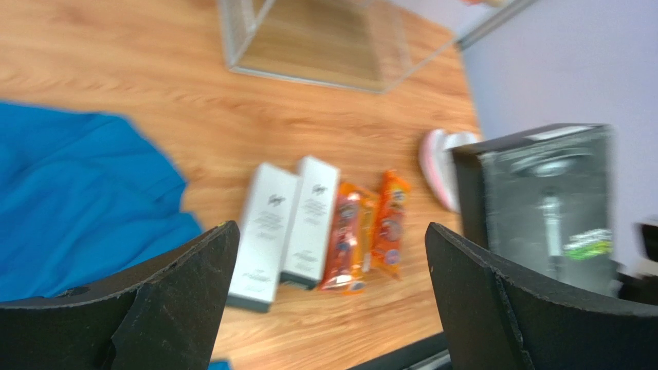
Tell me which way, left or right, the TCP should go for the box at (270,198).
Left, that's it.
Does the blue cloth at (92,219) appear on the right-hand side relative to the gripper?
no
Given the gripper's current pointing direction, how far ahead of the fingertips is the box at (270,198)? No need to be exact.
That'd be 0.17 m.
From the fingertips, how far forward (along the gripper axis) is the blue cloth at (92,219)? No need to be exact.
Roughly 0.09 m ahead of the tips.
